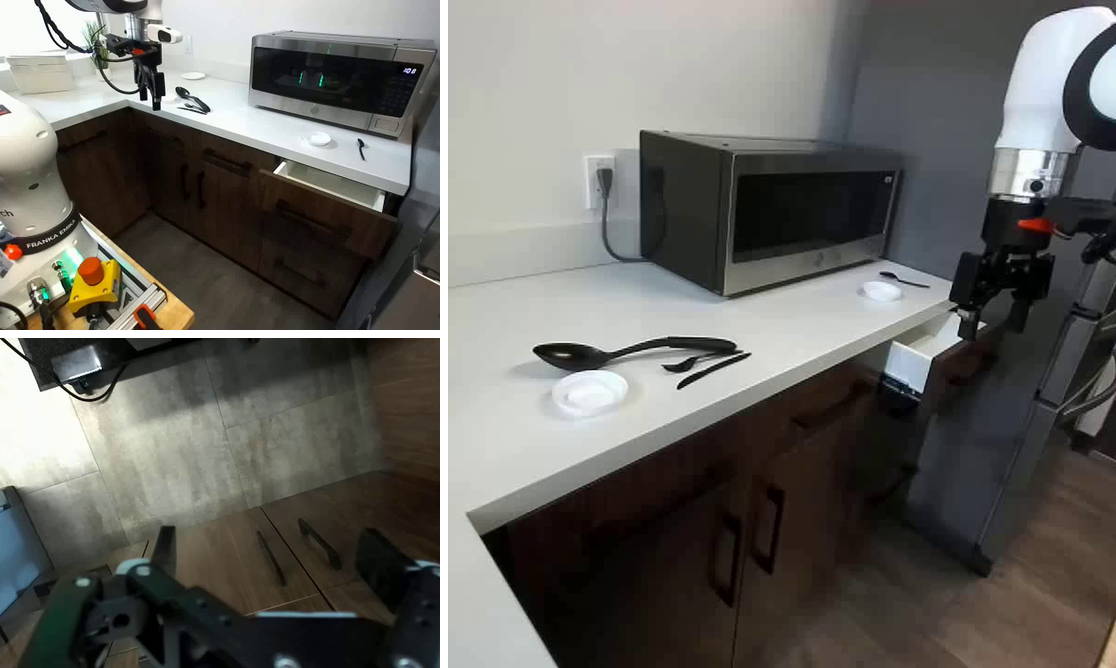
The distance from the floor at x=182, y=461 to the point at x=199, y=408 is one hundred eighty-five millimetres.
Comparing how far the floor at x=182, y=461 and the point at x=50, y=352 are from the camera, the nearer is the point at x=50, y=352.
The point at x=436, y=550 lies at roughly six hundred twenty-three millimetres from the camera.
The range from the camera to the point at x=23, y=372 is one thousand forty-four millimetres.
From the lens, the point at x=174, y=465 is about one thousand one hundred forty-five millimetres away.
